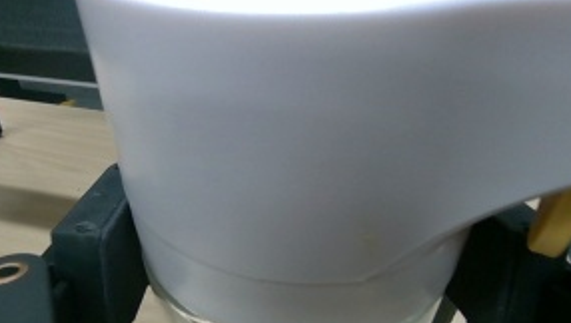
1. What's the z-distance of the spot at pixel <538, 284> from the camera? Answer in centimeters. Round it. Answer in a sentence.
The z-distance from the camera to the spot at pixel <538, 284> is 7 centimeters.
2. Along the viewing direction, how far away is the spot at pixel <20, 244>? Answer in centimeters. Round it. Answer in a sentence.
In this image, the depth of the spot at pixel <20, 244> is roughly 36 centimeters.
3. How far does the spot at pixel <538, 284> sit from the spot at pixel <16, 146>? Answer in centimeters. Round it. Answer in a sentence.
The spot at pixel <538, 284> lies at a distance from the spot at pixel <16, 146> of about 52 centimeters.
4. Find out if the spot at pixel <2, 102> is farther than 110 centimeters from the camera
no
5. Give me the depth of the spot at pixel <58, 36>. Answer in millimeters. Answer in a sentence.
From where the picture was taken, the spot at pixel <58, 36> is about 165 millimeters away.
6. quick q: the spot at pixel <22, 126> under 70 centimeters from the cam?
yes
